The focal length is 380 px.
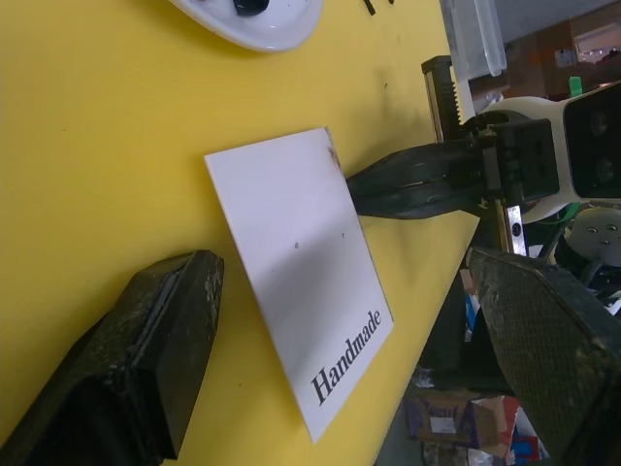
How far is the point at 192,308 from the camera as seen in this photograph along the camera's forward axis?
0.239ft

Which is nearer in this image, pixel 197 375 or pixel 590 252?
pixel 197 375

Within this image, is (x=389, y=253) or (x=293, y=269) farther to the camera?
(x=389, y=253)

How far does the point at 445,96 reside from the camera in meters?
0.19

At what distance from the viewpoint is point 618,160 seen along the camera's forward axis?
13.7 cm

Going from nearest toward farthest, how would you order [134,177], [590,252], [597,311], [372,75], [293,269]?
1. [597,311]
2. [134,177]
3. [293,269]
4. [372,75]
5. [590,252]

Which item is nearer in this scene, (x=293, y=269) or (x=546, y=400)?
(x=546, y=400)

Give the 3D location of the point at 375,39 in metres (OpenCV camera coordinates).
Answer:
(0.037, -0.109, 0.213)

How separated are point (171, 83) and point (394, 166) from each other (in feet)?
0.30

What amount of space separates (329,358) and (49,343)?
0.07m

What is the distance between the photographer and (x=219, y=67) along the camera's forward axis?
0.356 feet

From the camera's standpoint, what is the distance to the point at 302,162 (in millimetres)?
122

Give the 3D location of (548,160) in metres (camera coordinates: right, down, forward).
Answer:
(0.101, -0.031, 0.160)

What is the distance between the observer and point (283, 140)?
0.12 m

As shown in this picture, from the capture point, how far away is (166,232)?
89 mm

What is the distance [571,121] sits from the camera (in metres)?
0.15

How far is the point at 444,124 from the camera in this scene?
19.3cm

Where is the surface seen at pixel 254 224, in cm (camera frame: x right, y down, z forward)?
(-1.4, -0.2, 10.0)

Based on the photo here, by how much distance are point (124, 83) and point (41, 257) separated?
0.141ft

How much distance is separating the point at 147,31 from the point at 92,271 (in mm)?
59

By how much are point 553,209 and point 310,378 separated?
143 millimetres

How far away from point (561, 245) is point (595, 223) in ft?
0.09

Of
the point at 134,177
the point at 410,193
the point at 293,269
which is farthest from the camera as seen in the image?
the point at 410,193
